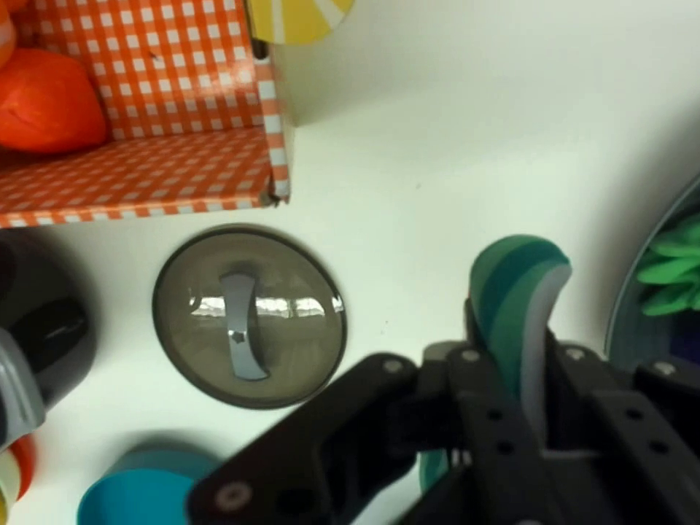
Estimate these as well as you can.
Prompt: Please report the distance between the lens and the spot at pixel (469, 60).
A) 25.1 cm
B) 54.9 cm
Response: A) 25.1 cm

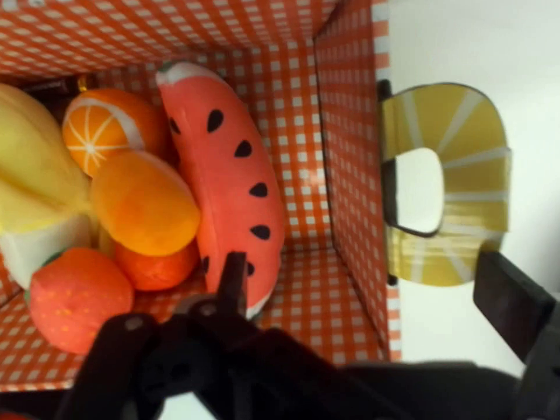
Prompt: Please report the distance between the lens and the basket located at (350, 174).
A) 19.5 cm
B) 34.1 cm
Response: A) 19.5 cm

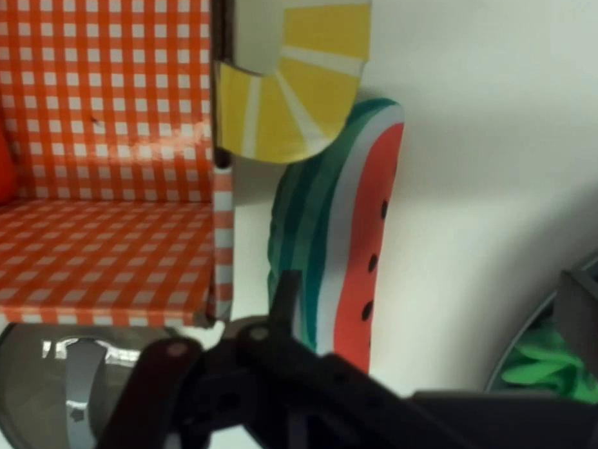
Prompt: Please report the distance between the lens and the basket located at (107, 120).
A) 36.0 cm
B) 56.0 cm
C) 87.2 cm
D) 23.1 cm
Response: D) 23.1 cm

